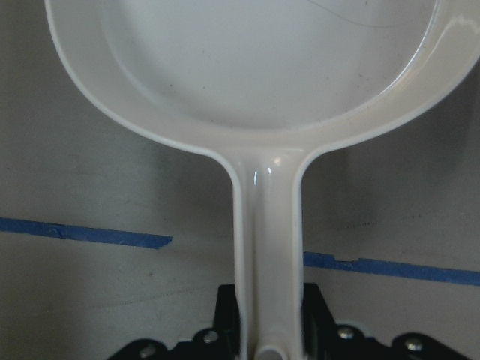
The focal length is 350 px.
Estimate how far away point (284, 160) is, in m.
0.160
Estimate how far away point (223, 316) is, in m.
0.129
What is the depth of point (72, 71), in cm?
16.4
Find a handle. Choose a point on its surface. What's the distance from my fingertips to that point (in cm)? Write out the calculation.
Where the fingertips would meet: at (267, 305), depth ≈ 16.0 cm
Handle: at (267, 179), depth ≈ 16.0 cm
Forward = object depth - fingertip depth = 16.0 - 16.0 = 0.0 cm
Right of the fingertips ≈ 0.0 cm
Down from the fingertips ≈ -5.8 cm
Total distance = √(forward² + right² + down²) = √(0.0² + 0.0² + (-5.8)²) = 5.8 cm
